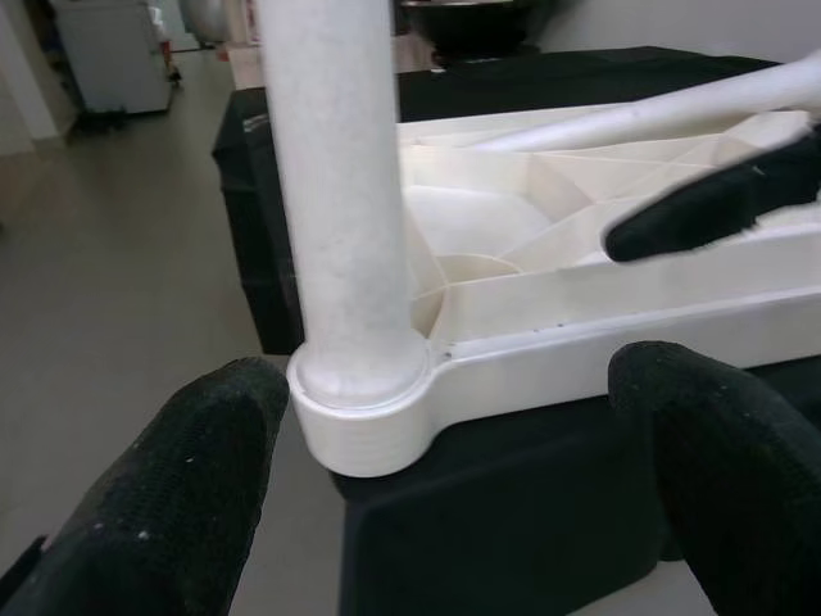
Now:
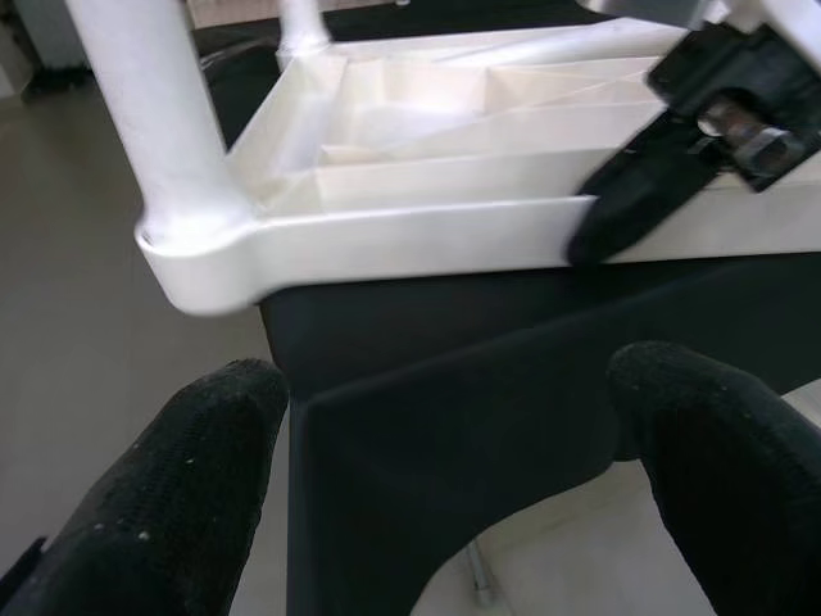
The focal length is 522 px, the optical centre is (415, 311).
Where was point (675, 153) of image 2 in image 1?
moved
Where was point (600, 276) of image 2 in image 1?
hidden
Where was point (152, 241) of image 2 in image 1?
moved
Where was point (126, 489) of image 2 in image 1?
on the gripper
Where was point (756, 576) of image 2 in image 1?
on the gripper
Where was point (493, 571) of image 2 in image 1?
out of view
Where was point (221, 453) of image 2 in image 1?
on the gripper
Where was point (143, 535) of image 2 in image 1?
on the gripper
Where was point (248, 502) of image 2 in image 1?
on the gripper
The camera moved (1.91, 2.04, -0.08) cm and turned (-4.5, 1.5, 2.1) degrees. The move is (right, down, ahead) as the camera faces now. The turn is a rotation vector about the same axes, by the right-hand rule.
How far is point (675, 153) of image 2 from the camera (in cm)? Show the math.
Match in image 1: it moved, so can't triangulate
Depth ~ 19.3 cm
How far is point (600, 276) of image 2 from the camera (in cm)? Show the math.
Match in image 1: hidden, so can't triangulate
Depth ~ 24.3 cm
